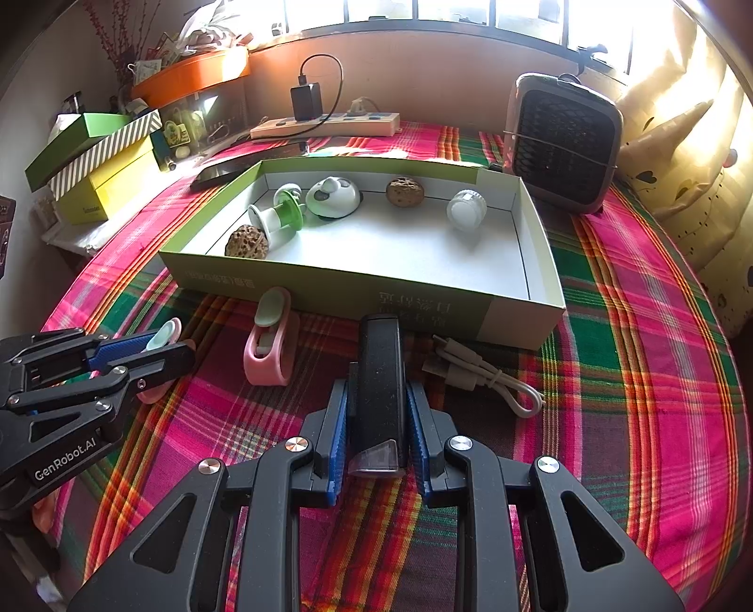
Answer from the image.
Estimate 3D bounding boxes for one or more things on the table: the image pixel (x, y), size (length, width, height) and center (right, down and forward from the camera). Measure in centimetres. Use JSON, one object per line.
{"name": "white usb cable", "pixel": [465, 368], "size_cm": [6.4, 1.5, 1.5], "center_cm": [5.2, 3.4, 12.1]}

